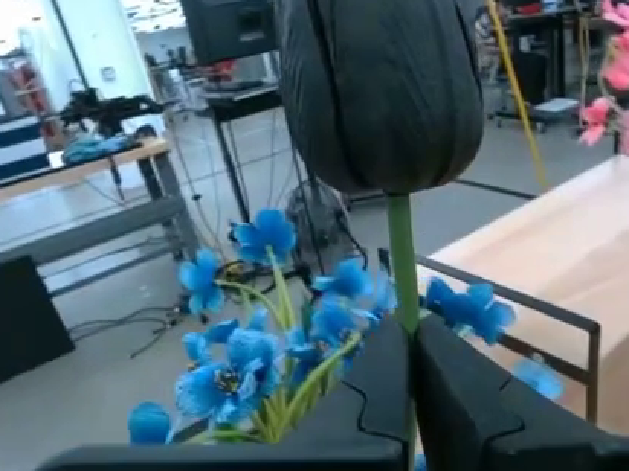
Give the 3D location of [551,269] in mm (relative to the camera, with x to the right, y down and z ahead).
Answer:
(201, 28, 402)

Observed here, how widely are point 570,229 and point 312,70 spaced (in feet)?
1.492

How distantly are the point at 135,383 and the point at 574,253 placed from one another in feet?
6.778

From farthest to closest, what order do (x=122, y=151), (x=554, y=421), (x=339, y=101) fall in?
(x=122, y=151) → (x=339, y=101) → (x=554, y=421)

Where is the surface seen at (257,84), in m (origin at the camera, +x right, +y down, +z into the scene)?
(-0.295, -0.797, 2.662)

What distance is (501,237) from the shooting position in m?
0.478

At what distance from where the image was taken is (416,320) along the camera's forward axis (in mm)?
98

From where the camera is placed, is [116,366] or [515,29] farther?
[515,29]

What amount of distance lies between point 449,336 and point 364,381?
0.086ft

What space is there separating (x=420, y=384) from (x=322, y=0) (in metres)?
0.069

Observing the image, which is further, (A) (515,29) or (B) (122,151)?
(A) (515,29)

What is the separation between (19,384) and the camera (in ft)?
7.593

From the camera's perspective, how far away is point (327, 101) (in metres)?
0.088

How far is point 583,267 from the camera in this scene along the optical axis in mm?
395

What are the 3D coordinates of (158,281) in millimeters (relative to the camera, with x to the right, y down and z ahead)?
(-924, 275, 3028)

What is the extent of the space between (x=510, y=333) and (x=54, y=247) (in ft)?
8.092

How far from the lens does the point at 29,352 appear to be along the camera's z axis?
7.949ft

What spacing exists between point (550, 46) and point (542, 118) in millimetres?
573

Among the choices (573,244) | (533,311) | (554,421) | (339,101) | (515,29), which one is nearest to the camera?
(554,421)

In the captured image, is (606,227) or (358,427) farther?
(606,227)

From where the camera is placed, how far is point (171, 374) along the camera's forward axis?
2.146 metres

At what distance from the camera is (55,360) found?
244.2 cm

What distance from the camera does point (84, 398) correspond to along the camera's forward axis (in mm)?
2120
